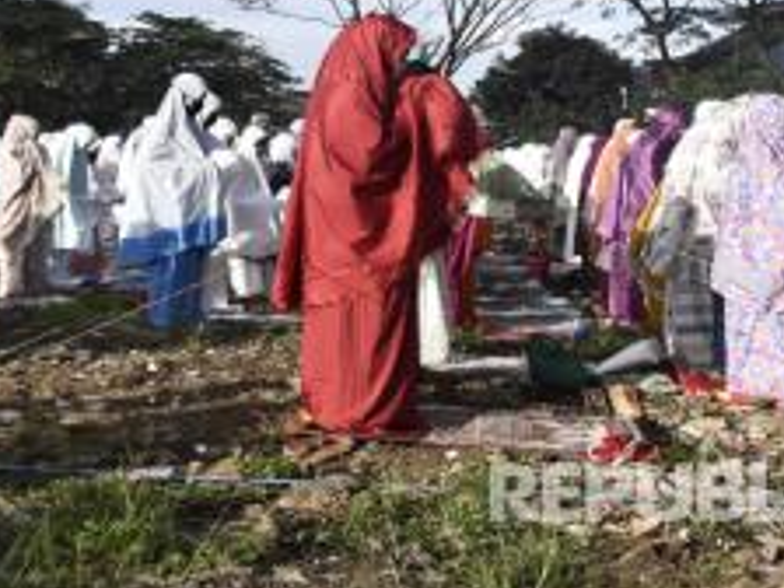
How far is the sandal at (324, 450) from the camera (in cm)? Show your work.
Endpoints: (297, 458), (357, 443)
Real size: about 23.5 cm
Size in pixels = sqrt((357 - 297)^2 + (458 - 443)^2) = 62 px
Focal length: about 1650 px
Distance = focal length * real size / size in pixels = 1650 * 23.5 / 62 = 625.4 cm
